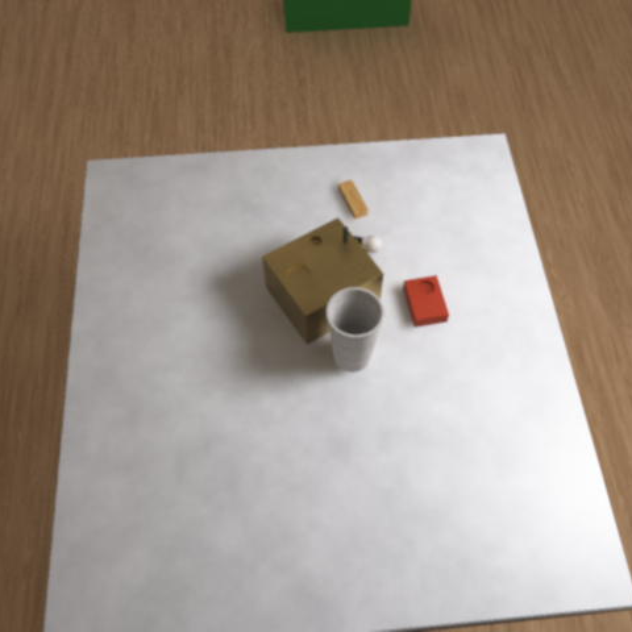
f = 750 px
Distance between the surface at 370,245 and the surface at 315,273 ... 13 cm
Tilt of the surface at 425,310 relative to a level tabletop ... 1 degree
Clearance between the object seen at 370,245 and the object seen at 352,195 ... 4 cm
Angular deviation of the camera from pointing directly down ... 30 degrees
